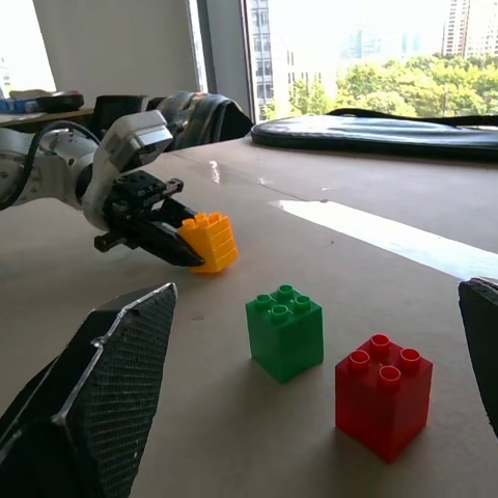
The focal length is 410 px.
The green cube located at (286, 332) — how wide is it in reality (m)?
Close to 0.043 m.
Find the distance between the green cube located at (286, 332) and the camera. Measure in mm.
The green cube located at (286, 332) sits about 213 mm away.
